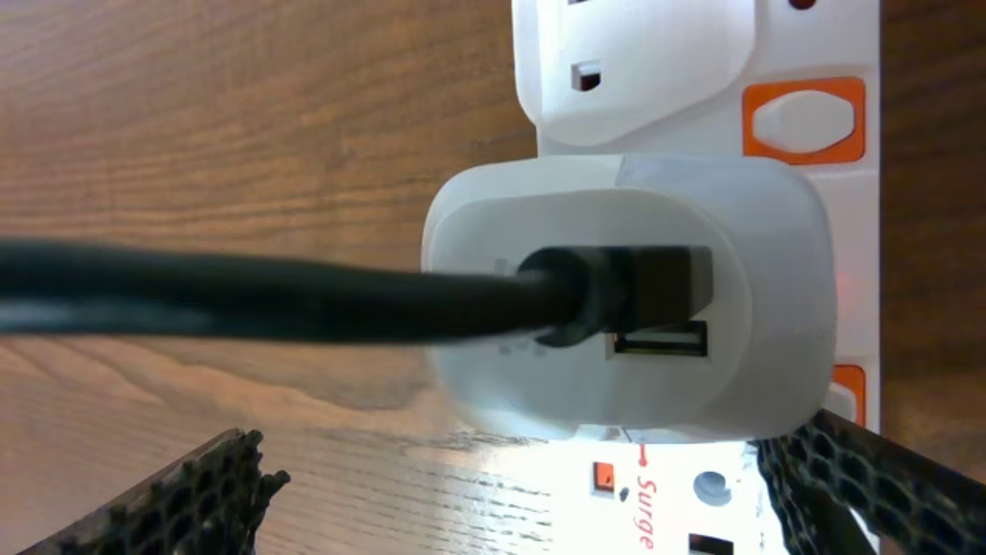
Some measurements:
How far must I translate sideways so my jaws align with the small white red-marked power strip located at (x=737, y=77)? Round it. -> right 5 cm
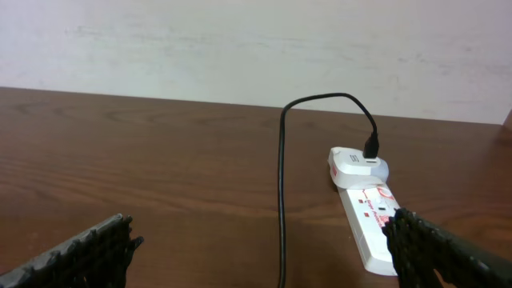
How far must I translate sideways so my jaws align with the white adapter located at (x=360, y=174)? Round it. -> right 13 cm
